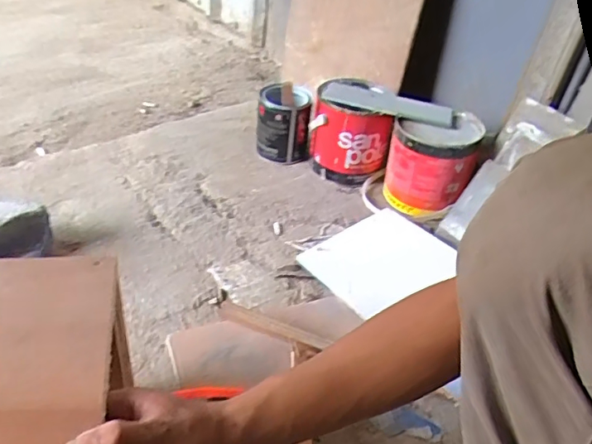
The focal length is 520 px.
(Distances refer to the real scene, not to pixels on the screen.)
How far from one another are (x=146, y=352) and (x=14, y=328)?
27.6 cm

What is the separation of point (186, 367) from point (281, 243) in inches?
11.59

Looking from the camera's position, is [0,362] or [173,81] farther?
[173,81]

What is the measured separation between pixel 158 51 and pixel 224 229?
0.914 meters

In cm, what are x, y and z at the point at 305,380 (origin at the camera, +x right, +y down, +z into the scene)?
(0.8, 13.0, 42.7)

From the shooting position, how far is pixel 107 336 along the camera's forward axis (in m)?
0.428

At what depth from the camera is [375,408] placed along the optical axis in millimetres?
442

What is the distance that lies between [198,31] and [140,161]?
1.083 m

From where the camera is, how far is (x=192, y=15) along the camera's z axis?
6.680 feet

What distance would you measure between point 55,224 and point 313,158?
0.511m

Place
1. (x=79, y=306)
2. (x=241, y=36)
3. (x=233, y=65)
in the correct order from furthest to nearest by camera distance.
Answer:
(x=241, y=36), (x=233, y=65), (x=79, y=306)

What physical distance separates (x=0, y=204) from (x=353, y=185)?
0.610 m

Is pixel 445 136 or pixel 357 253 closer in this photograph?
pixel 357 253

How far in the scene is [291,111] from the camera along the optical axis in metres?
1.035

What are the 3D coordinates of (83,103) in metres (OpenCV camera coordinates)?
(-0.507, -0.281, 1.240)

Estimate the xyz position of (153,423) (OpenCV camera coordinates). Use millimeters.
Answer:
(-101, 144, 371)

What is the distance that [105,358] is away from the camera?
41.2 cm

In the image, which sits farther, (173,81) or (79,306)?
(173,81)

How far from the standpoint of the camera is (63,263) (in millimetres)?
481

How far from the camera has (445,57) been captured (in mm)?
1101

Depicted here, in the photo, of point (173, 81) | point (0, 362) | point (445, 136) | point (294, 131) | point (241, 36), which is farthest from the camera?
point (241, 36)

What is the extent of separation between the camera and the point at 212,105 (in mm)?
1334

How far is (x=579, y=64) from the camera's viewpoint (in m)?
0.875
